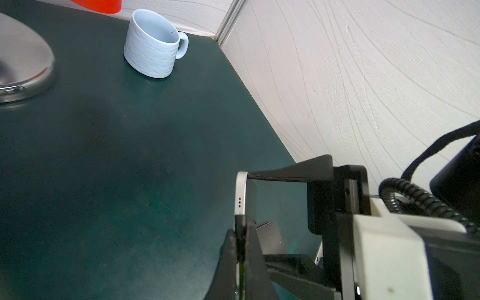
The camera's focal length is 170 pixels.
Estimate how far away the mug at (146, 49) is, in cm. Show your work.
True span ≈ 12.2 cm
Edge pixels: (133, 67), (168, 20)
Span in the image = √((168 − 133)² + (67 − 20)²) = 59 px
Distance from the camera = focal length × true span ÷ span in the image = 170 × 12.2 ÷ 59 = 35.2 cm
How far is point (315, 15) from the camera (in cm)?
47.9
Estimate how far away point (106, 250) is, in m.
0.214
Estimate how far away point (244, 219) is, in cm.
9.5
